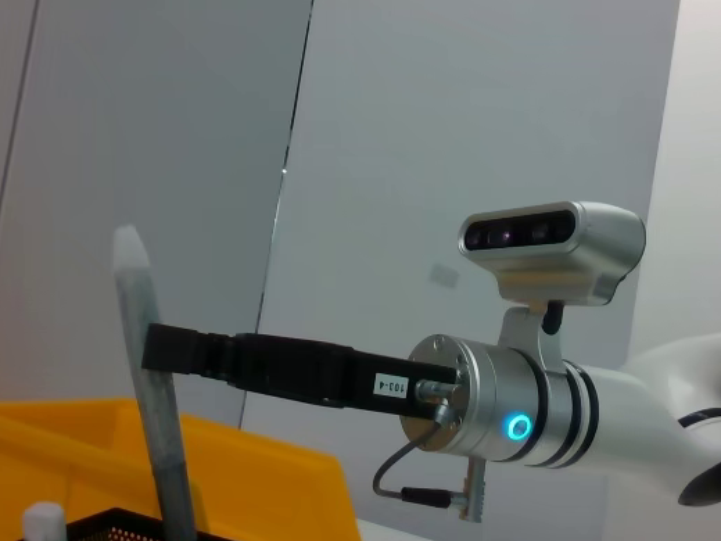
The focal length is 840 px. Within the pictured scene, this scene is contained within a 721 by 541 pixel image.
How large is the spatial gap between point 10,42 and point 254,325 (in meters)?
0.454

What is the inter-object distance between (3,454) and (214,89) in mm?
436

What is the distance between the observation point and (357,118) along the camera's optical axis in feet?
3.135

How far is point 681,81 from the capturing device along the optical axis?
2590 mm

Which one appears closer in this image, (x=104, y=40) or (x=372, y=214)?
(x=104, y=40)

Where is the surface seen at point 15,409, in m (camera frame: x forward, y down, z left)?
(0.514, 0.086, 0.211)

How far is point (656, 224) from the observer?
8.497ft

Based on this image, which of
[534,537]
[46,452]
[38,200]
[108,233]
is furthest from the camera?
[534,537]

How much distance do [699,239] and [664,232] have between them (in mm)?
99

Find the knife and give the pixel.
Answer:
(157, 394)

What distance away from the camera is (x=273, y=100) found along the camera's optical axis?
3.000 ft

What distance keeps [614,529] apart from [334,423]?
2.021 metres

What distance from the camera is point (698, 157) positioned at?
257.9cm

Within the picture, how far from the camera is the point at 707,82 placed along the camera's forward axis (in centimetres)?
257.9

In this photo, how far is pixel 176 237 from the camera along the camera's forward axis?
779mm

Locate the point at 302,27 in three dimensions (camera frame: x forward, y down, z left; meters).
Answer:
(0.953, -0.276, 0.065)

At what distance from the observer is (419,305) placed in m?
0.938

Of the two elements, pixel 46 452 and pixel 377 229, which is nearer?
pixel 46 452
